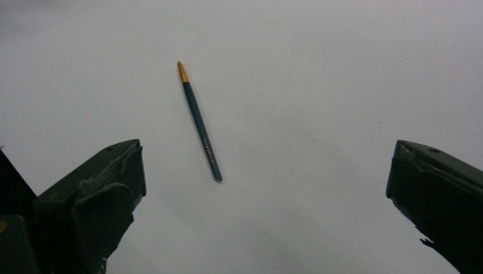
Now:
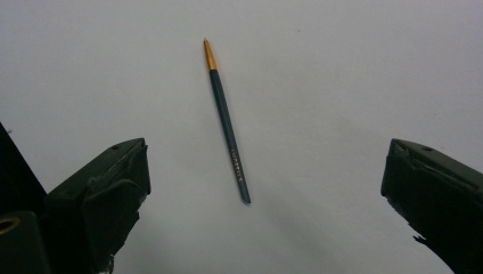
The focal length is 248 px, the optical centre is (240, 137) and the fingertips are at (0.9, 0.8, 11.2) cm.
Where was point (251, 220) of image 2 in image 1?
[223, 194]
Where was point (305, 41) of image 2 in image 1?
[263, 57]
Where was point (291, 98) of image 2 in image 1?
[253, 99]
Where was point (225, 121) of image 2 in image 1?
[197, 119]
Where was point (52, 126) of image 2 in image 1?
[43, 138]
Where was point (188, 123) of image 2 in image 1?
[165, 125]
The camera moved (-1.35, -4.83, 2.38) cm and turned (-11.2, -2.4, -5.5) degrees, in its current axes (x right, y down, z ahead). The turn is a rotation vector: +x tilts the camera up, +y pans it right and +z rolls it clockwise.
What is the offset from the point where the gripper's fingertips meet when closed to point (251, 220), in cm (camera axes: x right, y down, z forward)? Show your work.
Match in image 1: (223, 194)
Lens distortion: small
With the camera's turn undone = (223, 194) rotated by (11.2, 2.4, 5.5) degrees = (231, 143)
Disparity in y = 143 − 220 = -77 px
Pixels from centre = 143 − 137 = 6 px
Depth = (focal length × move down − pixels from centre × move ahead) ÷ disparity = (248 × (-4.83) − 6 × 2.38) ÷ (-77) = (-1197.84 − 14.28) ÷ (-77) = -1212.12 ÷ (-77) = 15.7 cm
Right of the camera = (x − centre x) × depth ÷ focal length = (251 − 240) × 15.7 ÷ 248 = 0.7 cm
Down from the camera = (y − centre y) × depth ÷ focal length = (220 − 137) × 15.7 ÷ 248 = 5.3 cm
From the fingertips = (right, down, depth) − fingertips = (0.7, 5.3, 15.7) − (0.9, 0.8, 11.2) = (-0.2, 4.5, 4.5) cm
Would closing now pinch that exact spot? no
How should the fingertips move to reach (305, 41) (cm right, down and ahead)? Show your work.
Match in image 1: (263, 57)
Lens distortion: small
With the camera's turn undone = (263, 57) rotated by (11.2, 2.4, 5.5) degrees = (287, 2)
Disparity in y = 2 − 41 = -39 px
Pixels from centre = 2 − 137 = -135 px
Depth = (focal length × move down − pixels from centre × move ahead) ÷ disparity = (248 × (-4.83) − (-135) × 2.38) ÷ (-39) = (-1197.84 − (-321.3)) ÷ (-39) = -876.54 ÷ (-39) = 22.5 cm
Right of the camera = (x − centre x) × depth ÷ focal length = (305 − 240) × 22.5 ÷ 248 = 5.9 cm
Down from the camera = (y − centre y) × depth ÷ focal length = (41 − 137) × 22.5 ÷ 248 = -8.7 cm
From the fingertips = (right, down, depth) − fingertips = (5.9, -8.7, 22.5) − (0.9, 0.8, 11.2) = (5.0, -9.5, 11.3) cm
Would closing now pinch that exact spot? no
